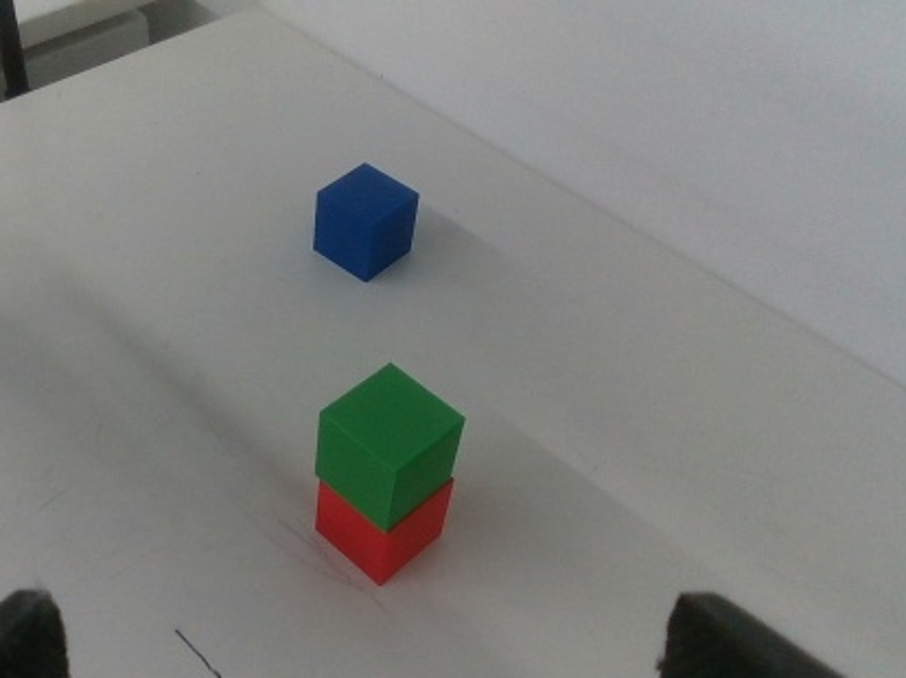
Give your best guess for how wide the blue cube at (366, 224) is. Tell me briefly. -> Side to side, the width of the blue cube at (366, 224) is about 0.078 meters.
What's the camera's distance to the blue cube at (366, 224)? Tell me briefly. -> Measured from the camera, the blue cube at (366, 224) is 0.653 meters away.
